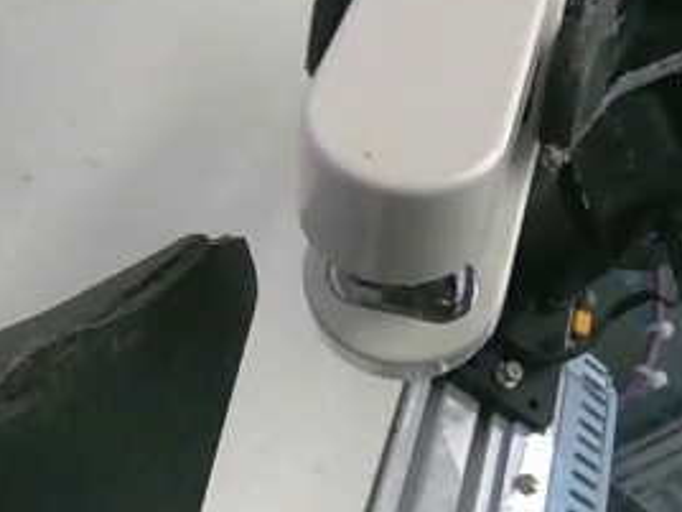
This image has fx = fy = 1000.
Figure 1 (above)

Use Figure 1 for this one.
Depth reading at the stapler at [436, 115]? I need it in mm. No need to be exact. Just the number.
102
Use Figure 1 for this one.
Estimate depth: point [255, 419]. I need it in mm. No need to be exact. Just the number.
426
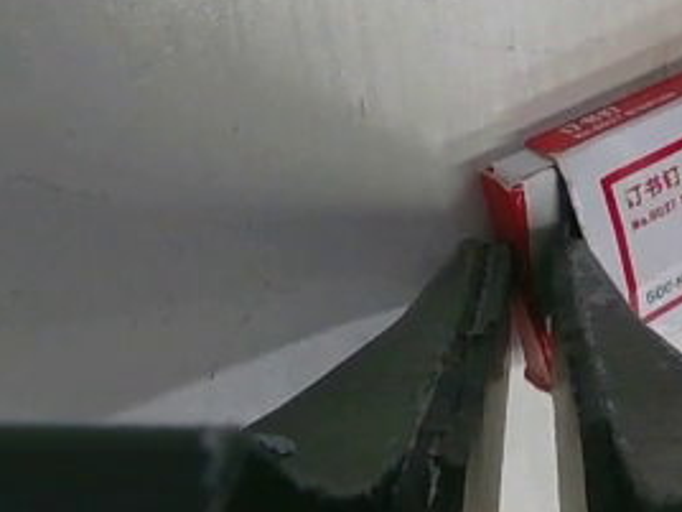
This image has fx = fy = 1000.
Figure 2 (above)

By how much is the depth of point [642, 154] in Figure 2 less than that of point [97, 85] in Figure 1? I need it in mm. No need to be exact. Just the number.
317
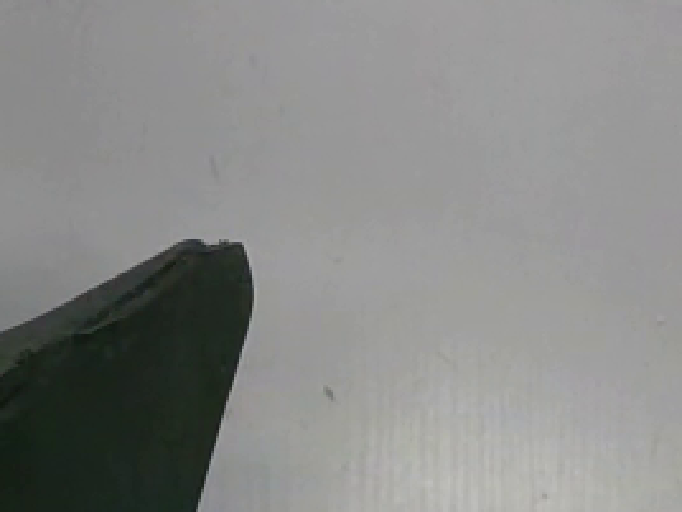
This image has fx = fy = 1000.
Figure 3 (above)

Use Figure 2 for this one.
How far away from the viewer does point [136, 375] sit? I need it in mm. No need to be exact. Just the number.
136
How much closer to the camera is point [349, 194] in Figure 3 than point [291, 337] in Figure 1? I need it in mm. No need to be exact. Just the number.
71
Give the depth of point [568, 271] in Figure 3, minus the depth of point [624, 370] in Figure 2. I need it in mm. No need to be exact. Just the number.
301
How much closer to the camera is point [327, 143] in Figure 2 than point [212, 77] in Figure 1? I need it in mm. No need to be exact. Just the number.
367
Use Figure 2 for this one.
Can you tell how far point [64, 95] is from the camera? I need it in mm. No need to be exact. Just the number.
119
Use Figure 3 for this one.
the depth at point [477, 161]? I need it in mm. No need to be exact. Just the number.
393
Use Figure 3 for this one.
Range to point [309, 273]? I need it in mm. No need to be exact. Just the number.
376
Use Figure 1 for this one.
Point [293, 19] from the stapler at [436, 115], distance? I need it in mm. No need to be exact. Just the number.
472
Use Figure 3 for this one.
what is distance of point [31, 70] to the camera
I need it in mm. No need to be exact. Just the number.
373
